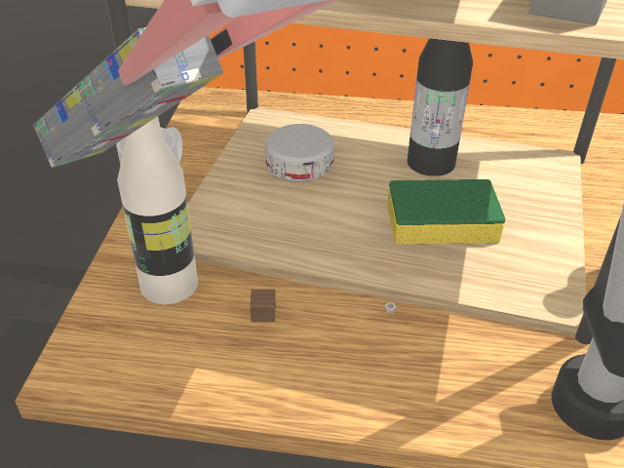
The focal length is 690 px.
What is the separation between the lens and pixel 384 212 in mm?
793

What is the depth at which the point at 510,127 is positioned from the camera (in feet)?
3.150

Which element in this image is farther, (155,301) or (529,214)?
(529,214)

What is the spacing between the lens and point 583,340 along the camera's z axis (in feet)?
2.164

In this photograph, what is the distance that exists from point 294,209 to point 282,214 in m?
0.018

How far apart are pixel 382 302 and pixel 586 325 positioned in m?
0.191

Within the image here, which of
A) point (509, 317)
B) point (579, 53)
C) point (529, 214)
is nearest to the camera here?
point (579, 53)

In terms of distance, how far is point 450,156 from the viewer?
32.90 inches

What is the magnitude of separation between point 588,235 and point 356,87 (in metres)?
0.464

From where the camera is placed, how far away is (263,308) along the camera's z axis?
665mm

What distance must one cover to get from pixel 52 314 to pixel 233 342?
38.66 inches

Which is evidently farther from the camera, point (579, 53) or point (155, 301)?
point (155, 301)

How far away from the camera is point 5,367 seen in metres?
1.389

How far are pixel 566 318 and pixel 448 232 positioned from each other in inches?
5.74

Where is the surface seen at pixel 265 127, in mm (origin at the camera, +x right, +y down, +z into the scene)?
(-63, -145, 932)

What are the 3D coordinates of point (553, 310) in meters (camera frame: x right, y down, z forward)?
(0.234, 0.074, 0.677)

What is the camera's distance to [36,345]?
143.3 cm

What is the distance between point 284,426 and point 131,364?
0.159 metres

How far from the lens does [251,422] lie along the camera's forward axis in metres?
0.590

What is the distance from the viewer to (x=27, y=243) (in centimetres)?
168.3

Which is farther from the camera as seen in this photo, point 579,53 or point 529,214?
point 529,214

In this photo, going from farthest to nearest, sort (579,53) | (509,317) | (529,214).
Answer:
(529,214) > (509,317) > (579,53)

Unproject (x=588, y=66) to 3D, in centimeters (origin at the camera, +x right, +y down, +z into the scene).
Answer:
(40.9, -24.8, 103.6)
